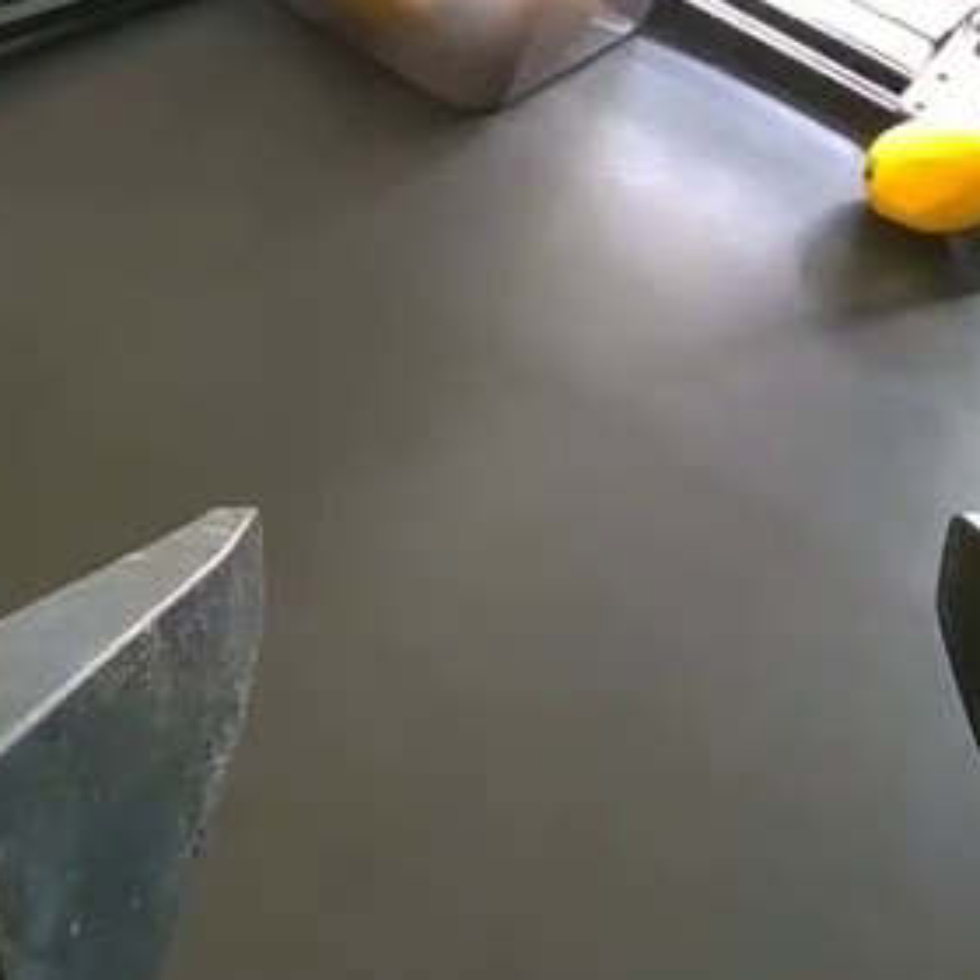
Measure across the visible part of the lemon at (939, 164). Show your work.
Physical size ≈ 4.9 cm
Opposite edges: (939, 124), (939, 232)
Apparent size = 232 − 124 = 108 px
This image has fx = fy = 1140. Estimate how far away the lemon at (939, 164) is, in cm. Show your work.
Distance = focal length × physical size ÷ apparent size = 1140 × 4.9 ÷ 108 = 51.7 cm
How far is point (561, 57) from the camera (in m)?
0.527
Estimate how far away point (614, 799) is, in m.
0.279
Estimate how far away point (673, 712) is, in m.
0.302
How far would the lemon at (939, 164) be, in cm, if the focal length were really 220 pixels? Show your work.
Distance = focal length × physical size ÷ apparent size = 220 × 4.9 ÷ 108 = 10.0 cm
